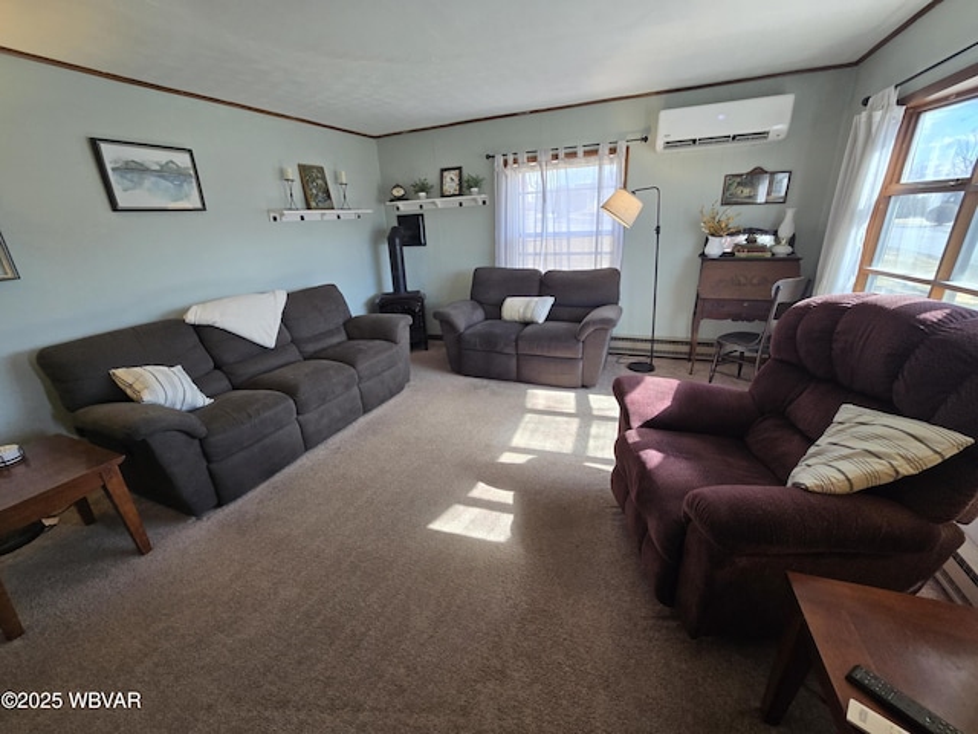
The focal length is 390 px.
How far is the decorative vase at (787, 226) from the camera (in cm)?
326.2
